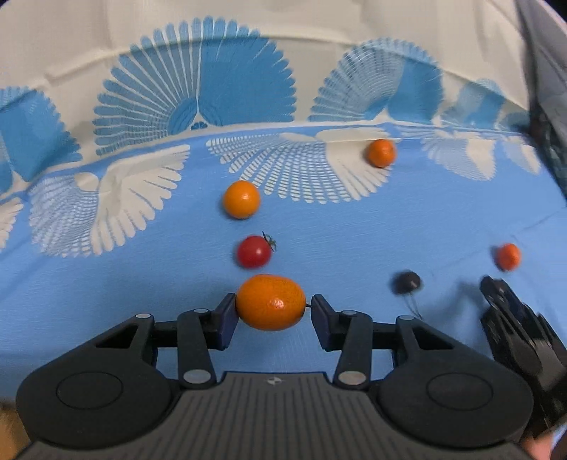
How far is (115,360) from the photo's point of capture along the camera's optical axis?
2.30 inches

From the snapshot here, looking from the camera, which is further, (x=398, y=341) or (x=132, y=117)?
(x=132, y=117)

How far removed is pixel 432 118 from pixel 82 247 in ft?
1.951

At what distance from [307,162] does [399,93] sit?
219 mm

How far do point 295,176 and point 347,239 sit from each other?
9.7 centimetres

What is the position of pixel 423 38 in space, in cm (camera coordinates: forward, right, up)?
(27.9, 23.3, 31.3)

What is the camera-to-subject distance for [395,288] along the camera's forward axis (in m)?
0.247

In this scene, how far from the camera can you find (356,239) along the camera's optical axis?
272mm

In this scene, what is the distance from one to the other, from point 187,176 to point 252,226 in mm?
101

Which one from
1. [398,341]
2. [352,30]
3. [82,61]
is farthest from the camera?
[352,30]

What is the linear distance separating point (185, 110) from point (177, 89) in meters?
0.031

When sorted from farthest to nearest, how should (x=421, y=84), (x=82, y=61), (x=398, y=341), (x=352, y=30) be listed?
(x=421, y=84)
(x=352, y=30)
(x=82, y=61)
(x=398, y=341)

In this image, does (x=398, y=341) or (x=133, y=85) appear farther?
(x=133, y=85)

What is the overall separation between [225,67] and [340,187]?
20.2cm

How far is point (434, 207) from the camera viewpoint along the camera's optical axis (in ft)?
1.006

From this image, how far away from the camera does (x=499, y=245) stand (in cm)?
28.5

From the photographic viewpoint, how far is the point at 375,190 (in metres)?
0.310

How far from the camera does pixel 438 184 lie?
33.0cm

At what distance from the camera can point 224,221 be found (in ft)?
0.880

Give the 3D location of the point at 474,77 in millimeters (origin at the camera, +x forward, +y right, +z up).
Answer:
(346, 402, 322)

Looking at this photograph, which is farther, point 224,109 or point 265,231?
point 224,109

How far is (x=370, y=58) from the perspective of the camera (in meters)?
0.299

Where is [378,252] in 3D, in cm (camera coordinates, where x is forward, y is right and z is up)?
(26.7, 10.9, -1.7)
